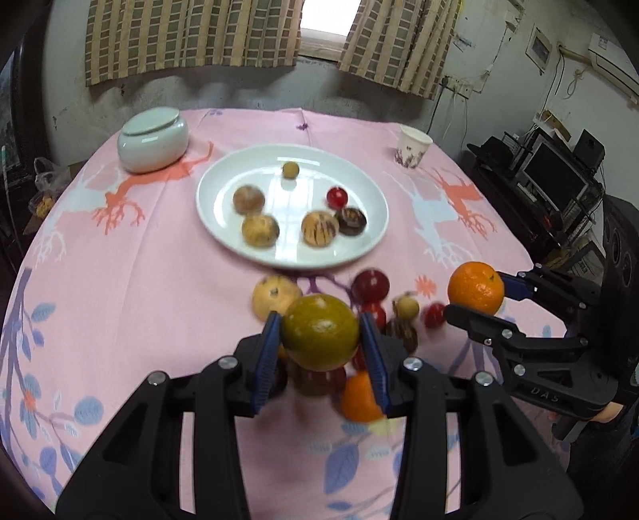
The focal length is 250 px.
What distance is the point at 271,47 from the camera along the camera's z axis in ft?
2.05

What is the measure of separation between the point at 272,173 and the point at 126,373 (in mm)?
335

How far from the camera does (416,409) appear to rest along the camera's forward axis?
5.4 cm

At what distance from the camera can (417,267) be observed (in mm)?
314

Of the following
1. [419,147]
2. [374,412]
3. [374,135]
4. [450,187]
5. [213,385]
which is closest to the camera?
[213,385]

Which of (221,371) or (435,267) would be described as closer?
(221,371)

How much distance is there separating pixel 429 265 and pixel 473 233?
0.15 m

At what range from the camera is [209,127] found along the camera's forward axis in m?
0.44

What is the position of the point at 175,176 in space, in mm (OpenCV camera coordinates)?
(-228, -123, 327)

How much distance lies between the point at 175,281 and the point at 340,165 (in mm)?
305

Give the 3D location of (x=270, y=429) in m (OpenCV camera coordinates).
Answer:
(-0.041, 0.144, 0.163)

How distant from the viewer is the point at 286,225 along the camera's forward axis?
30.6cm

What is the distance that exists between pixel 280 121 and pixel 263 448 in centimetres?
59.5

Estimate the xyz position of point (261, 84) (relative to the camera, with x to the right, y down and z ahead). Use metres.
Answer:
(-0.241, -0.706, 0.824)

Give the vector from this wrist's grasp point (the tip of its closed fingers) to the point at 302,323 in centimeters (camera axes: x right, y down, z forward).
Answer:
(-0.7, -0.3, -2.3)

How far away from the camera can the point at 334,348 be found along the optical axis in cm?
10.5

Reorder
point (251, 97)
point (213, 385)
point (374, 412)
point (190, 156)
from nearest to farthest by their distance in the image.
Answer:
point (213, 385), point (374, 412), point (190, 156), point (251, 97)

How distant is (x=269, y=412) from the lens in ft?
0.56

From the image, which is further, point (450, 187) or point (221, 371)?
point (450, 187)

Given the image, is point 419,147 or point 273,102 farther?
point 273,102

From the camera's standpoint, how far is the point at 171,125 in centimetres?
31.0

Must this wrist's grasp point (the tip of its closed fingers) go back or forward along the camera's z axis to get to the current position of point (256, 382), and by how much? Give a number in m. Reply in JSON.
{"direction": "back", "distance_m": 0.060}

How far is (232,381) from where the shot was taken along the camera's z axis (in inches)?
2.73

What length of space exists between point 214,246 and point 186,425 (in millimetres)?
194

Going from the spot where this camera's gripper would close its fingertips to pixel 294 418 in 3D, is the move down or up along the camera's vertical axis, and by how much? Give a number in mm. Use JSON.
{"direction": "down", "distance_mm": 104}

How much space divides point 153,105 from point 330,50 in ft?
2.58

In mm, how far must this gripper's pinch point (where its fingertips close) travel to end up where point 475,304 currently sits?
103
